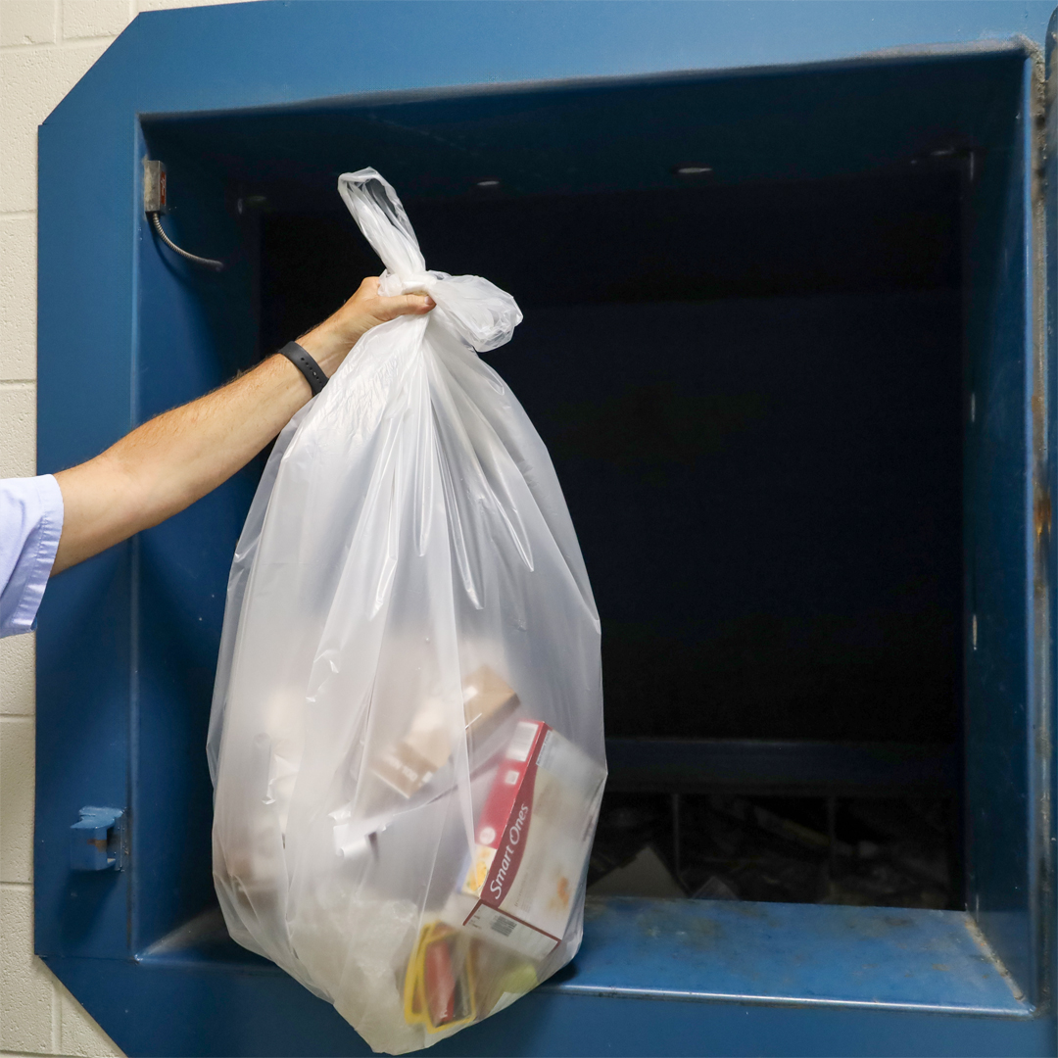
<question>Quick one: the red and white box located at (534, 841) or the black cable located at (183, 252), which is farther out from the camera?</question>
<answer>black cable</answer>
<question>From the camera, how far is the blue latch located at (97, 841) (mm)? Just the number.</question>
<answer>1051</answer>
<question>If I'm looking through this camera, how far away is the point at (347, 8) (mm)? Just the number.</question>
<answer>1055</answer>
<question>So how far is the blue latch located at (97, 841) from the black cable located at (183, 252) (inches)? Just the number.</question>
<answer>20.4</answer>
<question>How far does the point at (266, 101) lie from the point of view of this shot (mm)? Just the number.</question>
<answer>1058</answer>
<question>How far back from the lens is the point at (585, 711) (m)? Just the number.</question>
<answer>1.031</answer>
